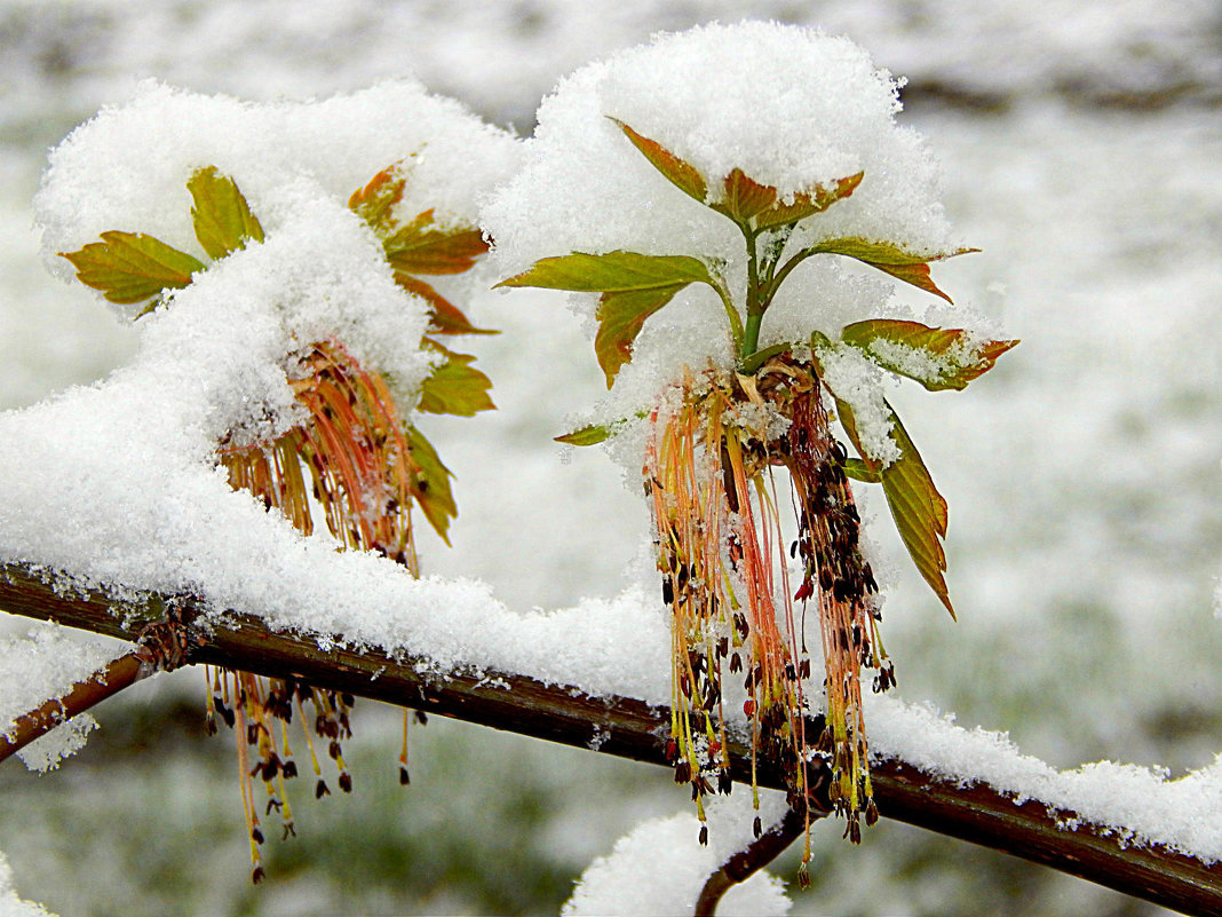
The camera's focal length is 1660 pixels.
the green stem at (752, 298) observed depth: 156 mm
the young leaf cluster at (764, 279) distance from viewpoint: 156 mm
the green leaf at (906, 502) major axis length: 24 mm
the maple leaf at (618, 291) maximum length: 20 mm
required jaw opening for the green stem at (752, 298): 2 mm
